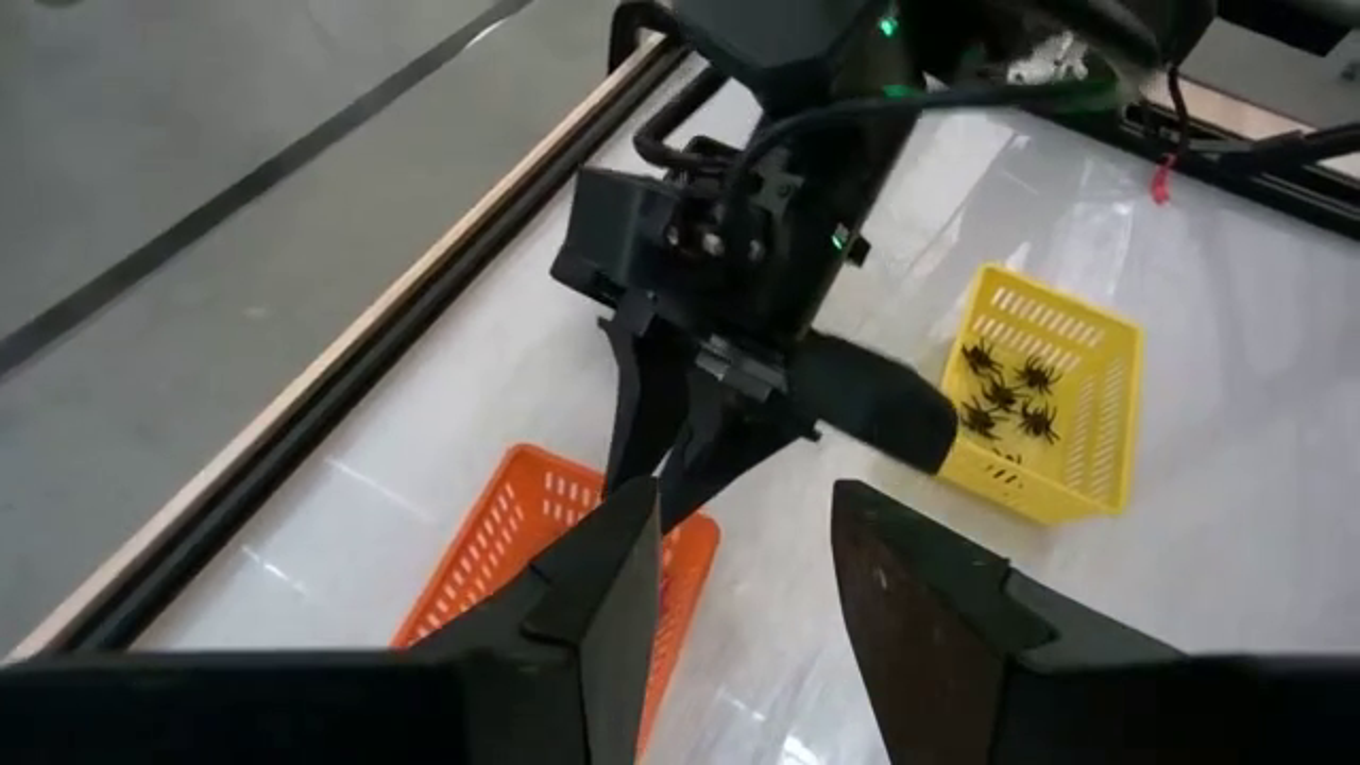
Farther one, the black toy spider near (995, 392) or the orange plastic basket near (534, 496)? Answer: The black toy spider is deeper.
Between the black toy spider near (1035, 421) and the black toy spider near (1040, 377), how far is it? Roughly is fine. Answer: Just about 0.04 meters.
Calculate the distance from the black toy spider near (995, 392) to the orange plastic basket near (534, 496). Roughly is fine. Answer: Roughly 0.31 meters in a straight line.
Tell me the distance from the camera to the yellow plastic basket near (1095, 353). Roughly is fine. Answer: Approximately 0.47 meters.
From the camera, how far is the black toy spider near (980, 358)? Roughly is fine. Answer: About 0.48 meters.
